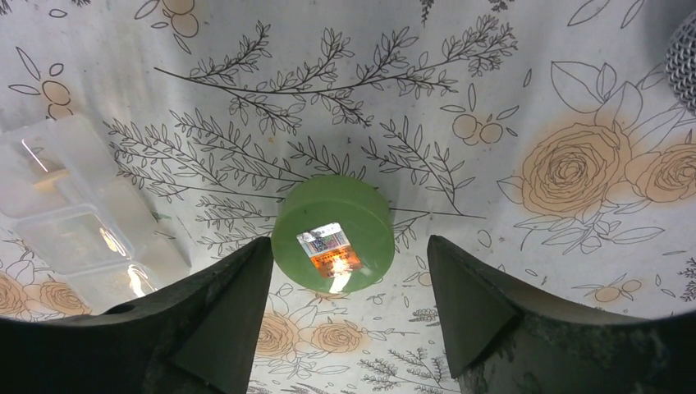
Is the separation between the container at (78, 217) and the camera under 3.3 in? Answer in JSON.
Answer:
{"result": false}
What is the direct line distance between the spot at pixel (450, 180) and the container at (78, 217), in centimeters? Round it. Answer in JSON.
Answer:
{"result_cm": 16}
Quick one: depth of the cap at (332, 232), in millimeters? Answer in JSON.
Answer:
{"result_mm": 135}
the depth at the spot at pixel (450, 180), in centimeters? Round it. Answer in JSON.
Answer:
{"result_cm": 14}
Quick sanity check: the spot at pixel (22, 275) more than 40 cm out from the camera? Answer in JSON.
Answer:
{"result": false}
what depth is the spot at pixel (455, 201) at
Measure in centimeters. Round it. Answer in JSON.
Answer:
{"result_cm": 15}
